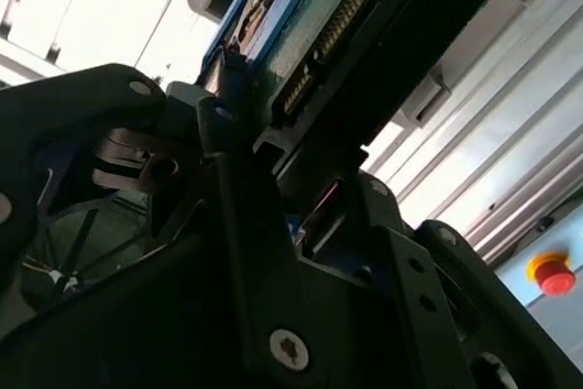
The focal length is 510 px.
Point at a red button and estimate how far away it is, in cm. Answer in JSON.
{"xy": [555, 278], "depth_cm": 42.0}
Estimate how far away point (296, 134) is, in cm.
12.0
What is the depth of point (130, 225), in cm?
156.3
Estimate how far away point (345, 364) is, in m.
0.075
